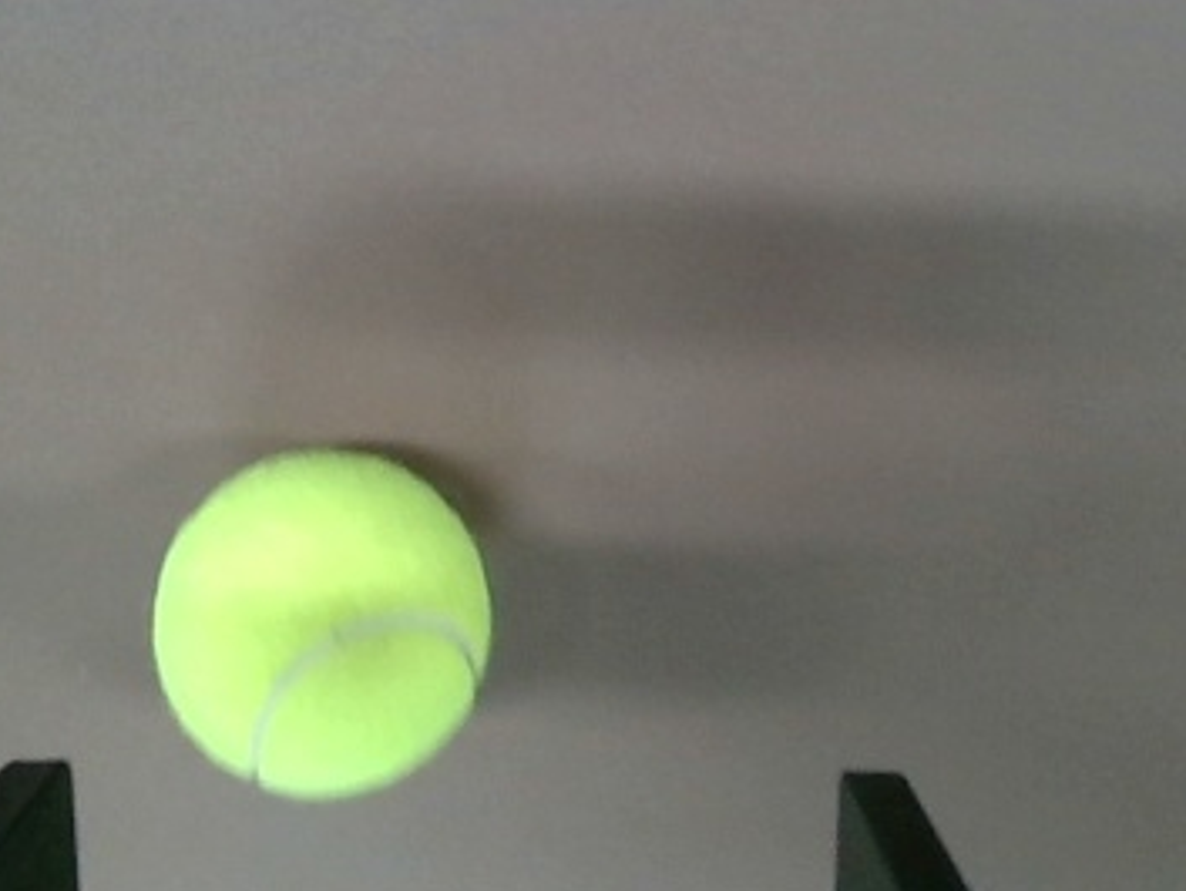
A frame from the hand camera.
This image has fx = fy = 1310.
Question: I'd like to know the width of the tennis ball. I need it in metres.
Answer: 0.062

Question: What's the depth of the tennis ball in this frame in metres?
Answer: 0.230

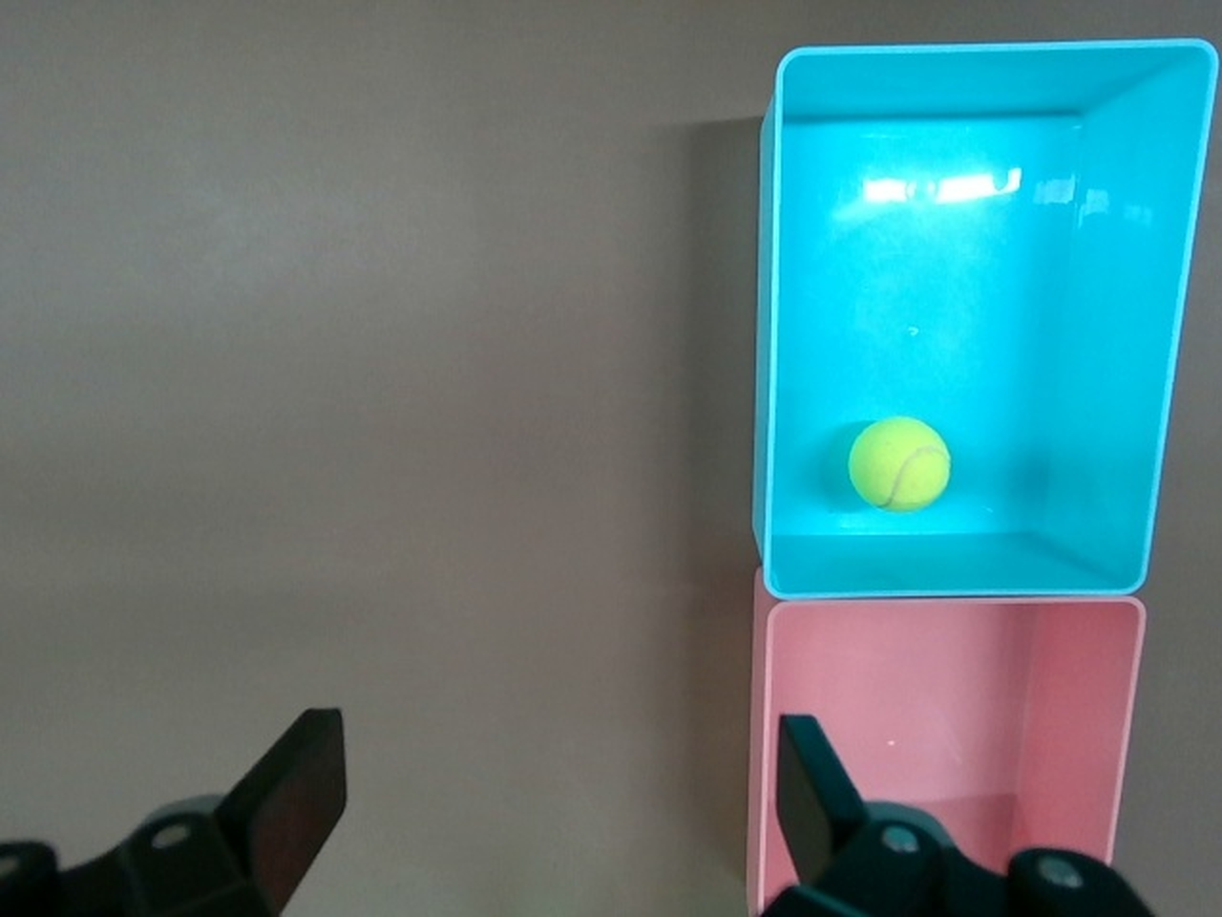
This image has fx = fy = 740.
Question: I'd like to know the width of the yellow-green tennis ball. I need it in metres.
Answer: 0.065

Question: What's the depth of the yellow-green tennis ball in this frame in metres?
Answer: 0.491

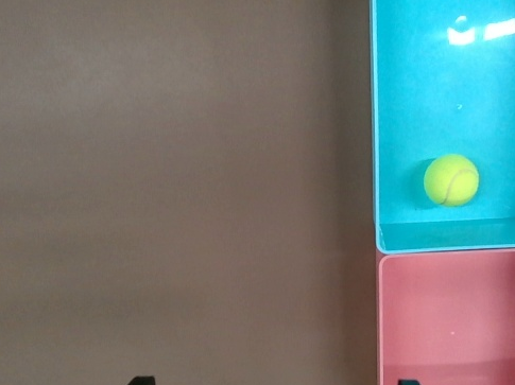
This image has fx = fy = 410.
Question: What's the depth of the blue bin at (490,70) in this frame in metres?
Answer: 0.515

